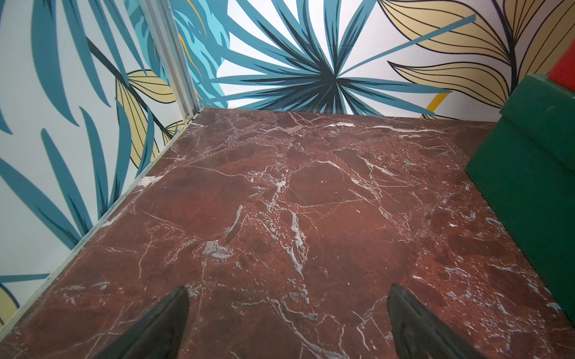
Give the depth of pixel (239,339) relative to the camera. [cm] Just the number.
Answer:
15.6
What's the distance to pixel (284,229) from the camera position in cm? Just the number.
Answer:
22.2
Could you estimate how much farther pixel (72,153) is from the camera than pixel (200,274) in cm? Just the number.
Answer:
6.6
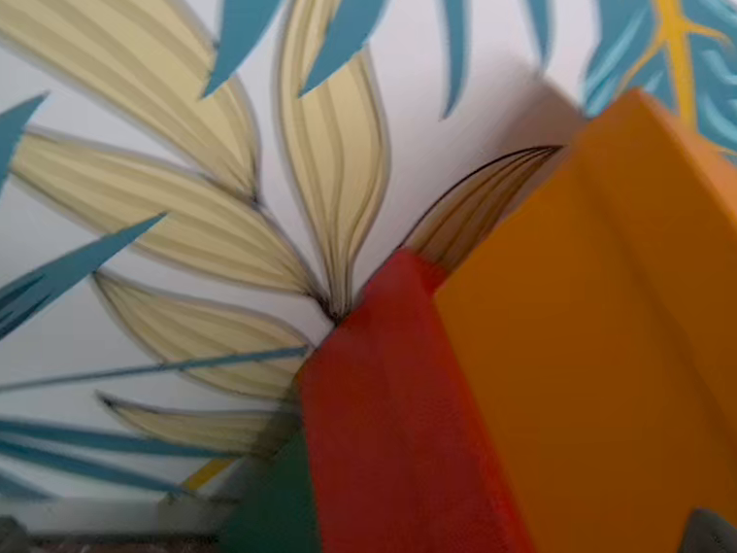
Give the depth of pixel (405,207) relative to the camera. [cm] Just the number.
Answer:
38.3
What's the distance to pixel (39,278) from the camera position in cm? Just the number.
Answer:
31.6
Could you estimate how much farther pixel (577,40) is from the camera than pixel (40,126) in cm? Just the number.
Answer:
7.9
